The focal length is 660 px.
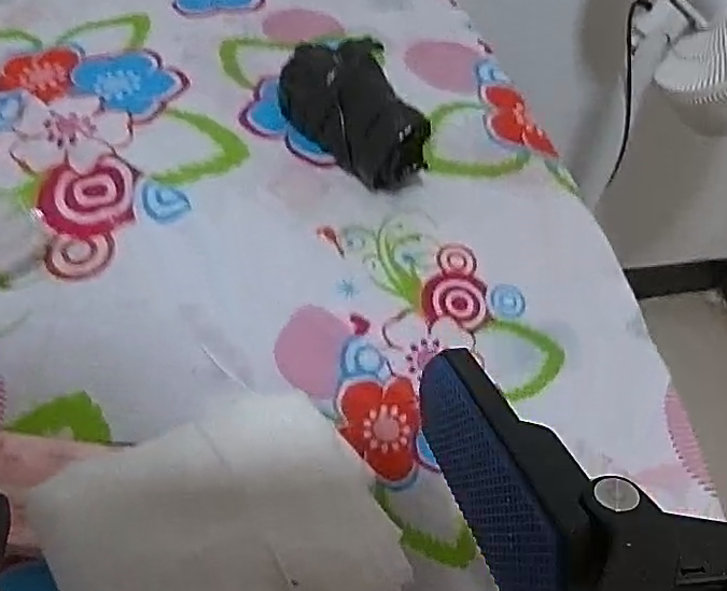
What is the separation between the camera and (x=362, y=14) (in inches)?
16.77

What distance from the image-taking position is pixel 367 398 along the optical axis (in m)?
0.230

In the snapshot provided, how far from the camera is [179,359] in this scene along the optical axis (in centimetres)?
23.0

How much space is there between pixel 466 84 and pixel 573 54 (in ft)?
1.739

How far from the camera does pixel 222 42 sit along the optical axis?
38.0cm

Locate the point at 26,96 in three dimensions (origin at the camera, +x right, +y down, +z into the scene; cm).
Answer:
(-18.2, -10.7, 31.5)

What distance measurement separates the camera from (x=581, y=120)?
0.904 metres

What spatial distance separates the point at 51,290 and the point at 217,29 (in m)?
0.230

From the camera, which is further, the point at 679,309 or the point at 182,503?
the point at 679,309

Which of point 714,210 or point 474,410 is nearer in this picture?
point 474,410

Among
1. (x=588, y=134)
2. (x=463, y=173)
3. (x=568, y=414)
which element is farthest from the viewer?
(x=588, y=134)

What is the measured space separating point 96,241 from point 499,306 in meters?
0.168

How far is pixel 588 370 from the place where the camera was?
250 millimetres

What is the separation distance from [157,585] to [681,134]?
3.482ft

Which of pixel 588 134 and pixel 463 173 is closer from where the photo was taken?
pixel 463 173

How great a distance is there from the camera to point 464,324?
257mm

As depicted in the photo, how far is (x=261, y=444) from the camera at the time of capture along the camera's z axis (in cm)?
18.3

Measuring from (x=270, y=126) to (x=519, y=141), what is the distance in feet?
0.440

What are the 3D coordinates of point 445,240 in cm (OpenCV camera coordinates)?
(3.6, -2.3, 28.7)

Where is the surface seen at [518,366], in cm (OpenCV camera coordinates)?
(5.9, 2.8, 24.7)

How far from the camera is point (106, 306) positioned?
0.783ft

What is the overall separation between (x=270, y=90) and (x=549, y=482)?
30.5 centimetres

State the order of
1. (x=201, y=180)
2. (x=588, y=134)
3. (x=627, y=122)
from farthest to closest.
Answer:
(x=588, y=134)
(x=627, y=122)
(x=201, y=180)
